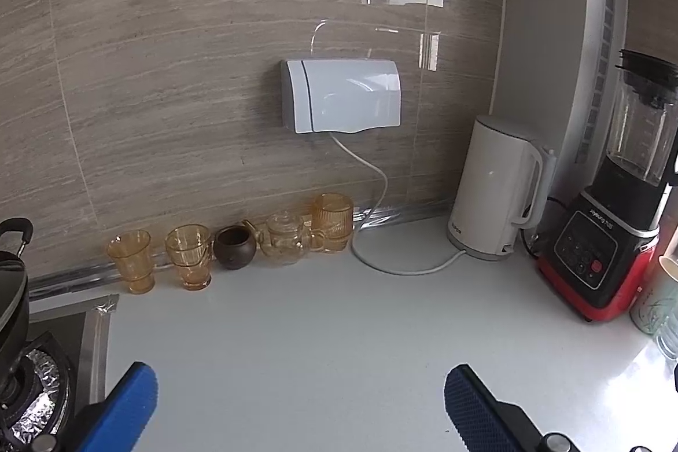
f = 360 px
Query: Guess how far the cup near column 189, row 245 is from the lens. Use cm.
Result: 53.0 cm
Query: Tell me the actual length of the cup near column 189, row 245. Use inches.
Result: 4.2 in
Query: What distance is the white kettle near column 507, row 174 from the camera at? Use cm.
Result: 51.8 cm
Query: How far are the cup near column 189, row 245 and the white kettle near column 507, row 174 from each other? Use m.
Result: 0.539 m
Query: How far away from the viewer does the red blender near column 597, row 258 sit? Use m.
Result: 0.452 m
